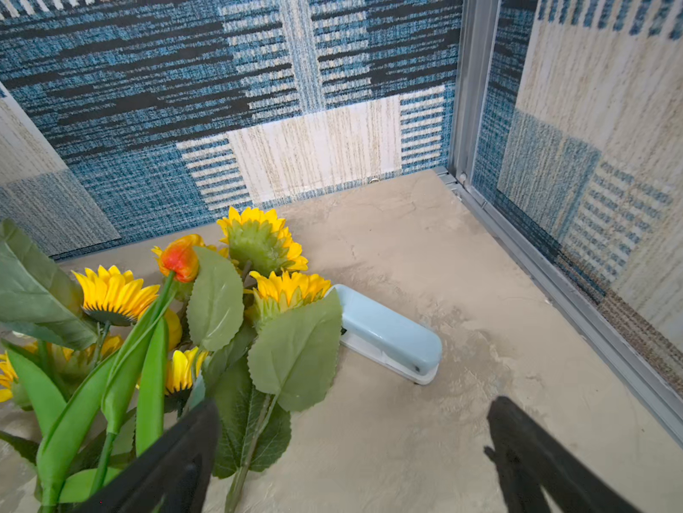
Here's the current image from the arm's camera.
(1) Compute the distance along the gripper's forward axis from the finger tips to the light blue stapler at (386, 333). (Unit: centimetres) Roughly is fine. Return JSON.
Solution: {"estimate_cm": 12}
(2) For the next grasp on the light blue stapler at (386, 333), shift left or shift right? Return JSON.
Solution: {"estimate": "right"}
